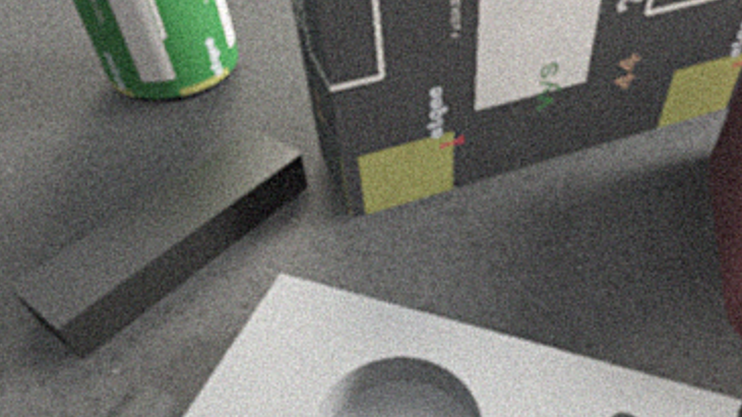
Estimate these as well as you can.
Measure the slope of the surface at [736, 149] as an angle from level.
Around 90 deg.
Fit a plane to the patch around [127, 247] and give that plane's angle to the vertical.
Around 90 deg.
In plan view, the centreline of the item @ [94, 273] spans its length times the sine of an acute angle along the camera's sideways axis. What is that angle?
Around 46 deg.
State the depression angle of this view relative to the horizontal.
Around 43 deg.
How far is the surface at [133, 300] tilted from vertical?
Around 0 deg.
